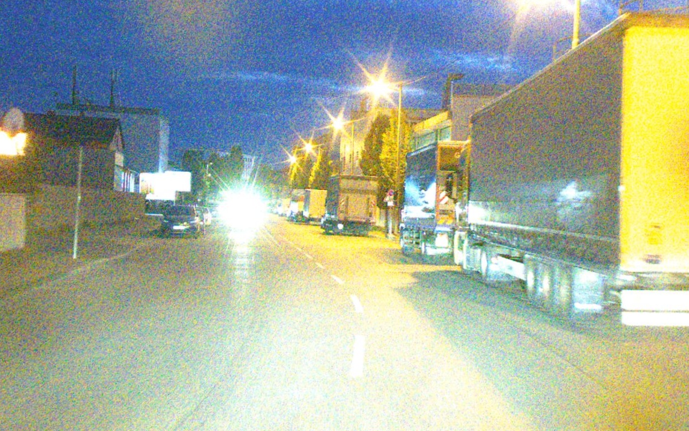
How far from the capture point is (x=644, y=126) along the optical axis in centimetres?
1191

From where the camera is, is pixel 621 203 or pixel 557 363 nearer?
pixel 557 363

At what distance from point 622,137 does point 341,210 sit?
52626 millimetres

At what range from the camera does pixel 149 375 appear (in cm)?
935

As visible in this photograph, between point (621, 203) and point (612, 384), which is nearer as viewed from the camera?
point (612, 384)

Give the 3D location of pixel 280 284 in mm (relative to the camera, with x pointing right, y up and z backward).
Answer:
(-1339, -1379, -20396)

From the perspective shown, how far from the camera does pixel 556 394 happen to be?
8.39 meters

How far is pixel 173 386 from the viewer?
28.7ft

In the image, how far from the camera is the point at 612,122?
1250 centimetres

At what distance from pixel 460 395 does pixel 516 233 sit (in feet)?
35.0

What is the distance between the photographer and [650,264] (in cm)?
1187

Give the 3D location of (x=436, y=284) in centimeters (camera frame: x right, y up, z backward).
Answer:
(205, -145, -2150)

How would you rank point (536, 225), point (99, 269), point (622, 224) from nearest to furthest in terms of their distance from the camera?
point (622, 224)
point (536, 225)
point (99, 269)

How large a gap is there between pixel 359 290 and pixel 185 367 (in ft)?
31.3

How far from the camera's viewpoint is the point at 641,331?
516 inches

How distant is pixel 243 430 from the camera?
275 inches

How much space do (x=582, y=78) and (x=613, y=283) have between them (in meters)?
2.81

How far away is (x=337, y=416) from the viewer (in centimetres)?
740

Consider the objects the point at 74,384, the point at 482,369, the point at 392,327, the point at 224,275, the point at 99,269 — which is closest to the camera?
the point at 74,384

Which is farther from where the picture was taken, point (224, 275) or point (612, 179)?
point (224, 275)

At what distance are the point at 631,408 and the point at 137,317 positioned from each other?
325 inches

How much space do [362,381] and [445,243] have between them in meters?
22.7

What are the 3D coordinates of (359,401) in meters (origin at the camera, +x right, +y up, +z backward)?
(0.13, -1.47, -8.05)
